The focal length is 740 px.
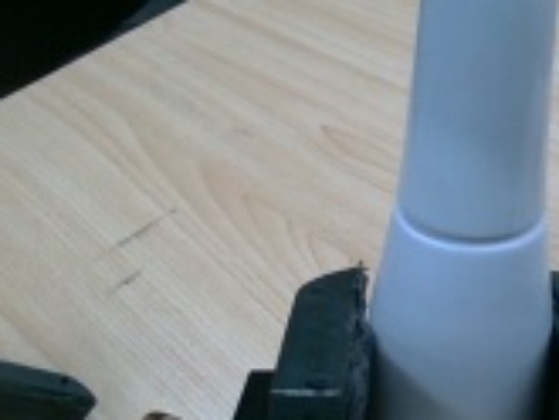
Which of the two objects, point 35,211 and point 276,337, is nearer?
point 276,337

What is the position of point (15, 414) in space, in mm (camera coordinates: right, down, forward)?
(-81, 65, 238)

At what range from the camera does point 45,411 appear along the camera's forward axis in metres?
0.24

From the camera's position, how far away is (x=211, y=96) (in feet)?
1.28

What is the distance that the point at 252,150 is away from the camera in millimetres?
349

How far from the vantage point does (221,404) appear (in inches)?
9.81

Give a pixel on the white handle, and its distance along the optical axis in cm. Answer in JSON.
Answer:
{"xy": [465, 387], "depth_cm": 8.1}

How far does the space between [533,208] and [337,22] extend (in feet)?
1.19

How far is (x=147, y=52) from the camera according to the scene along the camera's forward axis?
433 millimetres

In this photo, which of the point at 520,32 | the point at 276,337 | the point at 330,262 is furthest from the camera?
the point at 330,262

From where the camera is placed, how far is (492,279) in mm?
78

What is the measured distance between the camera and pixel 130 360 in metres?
0.27

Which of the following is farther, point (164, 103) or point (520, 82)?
point (164, 103)

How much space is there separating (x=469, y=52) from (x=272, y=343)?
0.664 feet

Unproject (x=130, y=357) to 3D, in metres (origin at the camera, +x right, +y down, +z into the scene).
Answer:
(-0.053, 0.054, 0.272)

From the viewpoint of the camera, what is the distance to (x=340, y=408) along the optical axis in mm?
71

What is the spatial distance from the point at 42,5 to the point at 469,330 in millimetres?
1522
